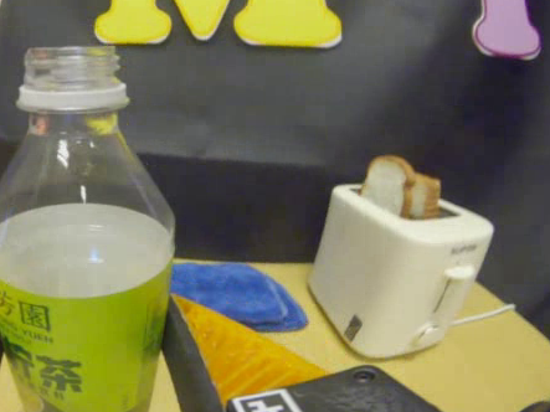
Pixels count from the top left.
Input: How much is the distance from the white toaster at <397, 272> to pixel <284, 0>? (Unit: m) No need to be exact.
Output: 0.40 meters
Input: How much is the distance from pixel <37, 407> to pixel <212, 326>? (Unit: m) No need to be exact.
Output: 0.08 meters
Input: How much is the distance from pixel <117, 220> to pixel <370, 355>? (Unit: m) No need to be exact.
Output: 0.37 meters
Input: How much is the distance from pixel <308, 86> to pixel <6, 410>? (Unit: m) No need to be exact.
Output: 0.52 meters
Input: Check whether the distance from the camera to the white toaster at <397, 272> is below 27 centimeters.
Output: no
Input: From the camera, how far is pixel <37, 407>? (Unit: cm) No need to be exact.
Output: 12 centimeters
